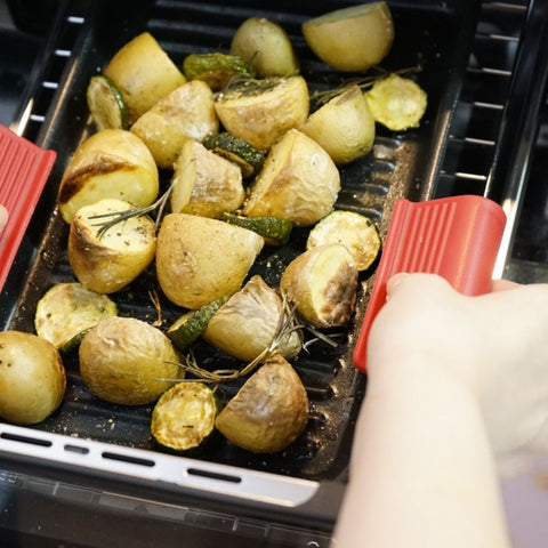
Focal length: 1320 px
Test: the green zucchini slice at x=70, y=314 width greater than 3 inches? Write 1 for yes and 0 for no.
0
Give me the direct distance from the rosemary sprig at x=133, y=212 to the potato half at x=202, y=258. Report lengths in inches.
roughly 2.0 inches
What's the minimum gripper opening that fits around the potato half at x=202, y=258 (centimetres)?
Roughly 4.7 centimetres.
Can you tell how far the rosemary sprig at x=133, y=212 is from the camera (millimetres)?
Its depth is about 717 millimetres.
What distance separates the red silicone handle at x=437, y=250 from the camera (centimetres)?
Depth: 63.3 centimetres.
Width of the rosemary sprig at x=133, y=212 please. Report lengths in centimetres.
roughly 1.8 centimetres
